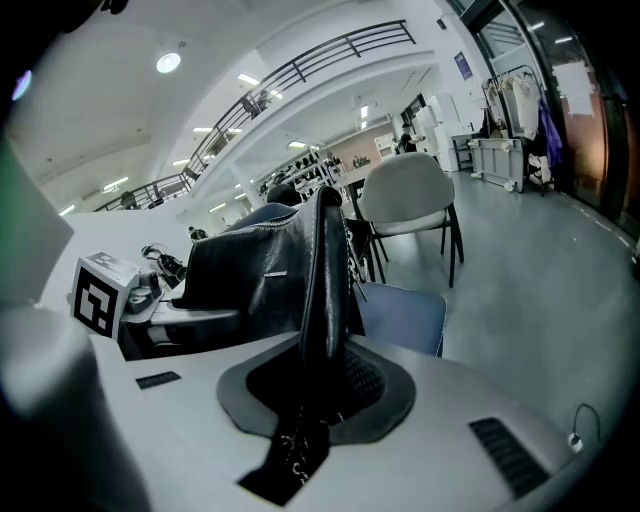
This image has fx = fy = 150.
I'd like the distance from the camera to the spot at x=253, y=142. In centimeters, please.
~287.0 cm.

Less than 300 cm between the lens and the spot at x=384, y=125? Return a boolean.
False

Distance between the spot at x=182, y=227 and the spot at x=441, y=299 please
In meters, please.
~6.675 m.

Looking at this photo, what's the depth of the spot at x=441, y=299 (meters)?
~0.342 m.

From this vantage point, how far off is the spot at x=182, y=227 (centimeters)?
~423.4 cm.

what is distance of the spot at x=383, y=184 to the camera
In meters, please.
~0.497 m.

